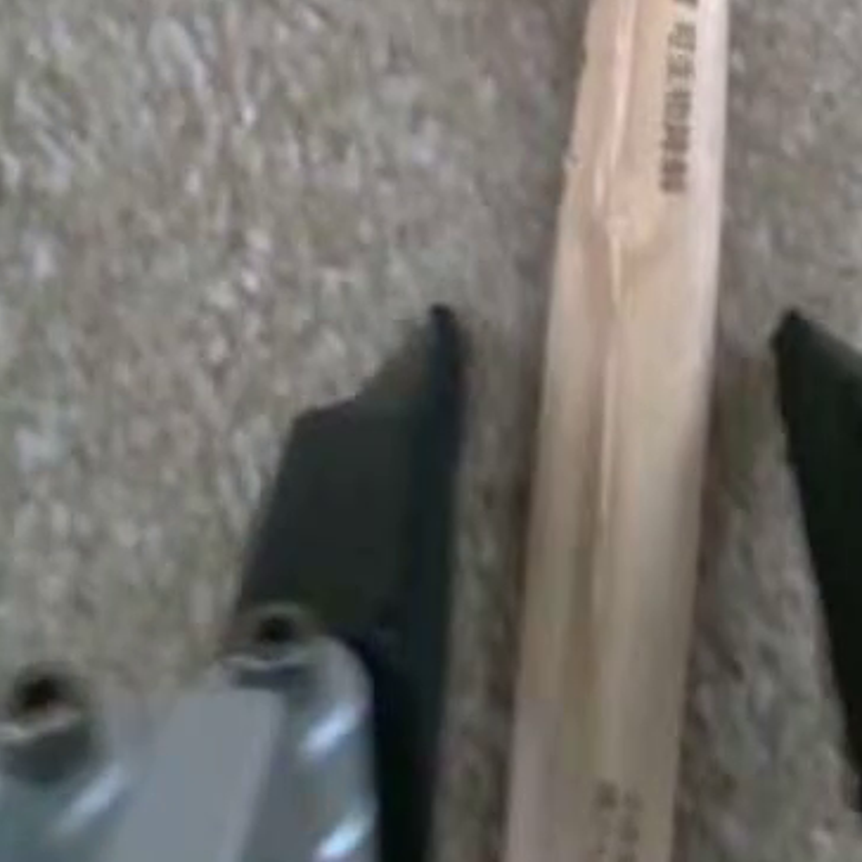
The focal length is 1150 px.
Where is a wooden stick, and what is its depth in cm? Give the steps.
Location: (640, 216)
Edge pixels: (545, 355), (712, 369)
Size in the image = √((712 − 545)² + (369 − 355)²) = 168 px
Physical size ≈ 1.8 cm
Depth = focal length × physical size / size in the image = 1150 × 1.8 / 168 = 12.3 cm
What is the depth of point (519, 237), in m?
0.139
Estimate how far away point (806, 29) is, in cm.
14.8
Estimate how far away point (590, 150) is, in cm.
13.1
